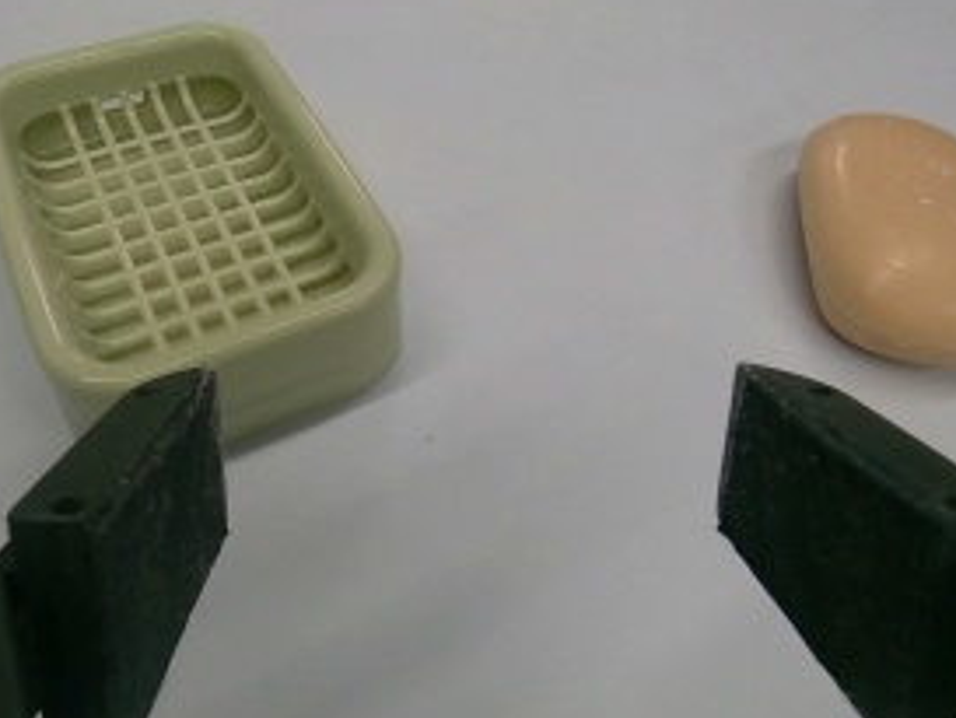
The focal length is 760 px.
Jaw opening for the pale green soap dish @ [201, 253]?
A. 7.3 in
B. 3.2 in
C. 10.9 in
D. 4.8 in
B

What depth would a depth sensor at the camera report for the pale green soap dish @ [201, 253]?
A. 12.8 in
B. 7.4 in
B

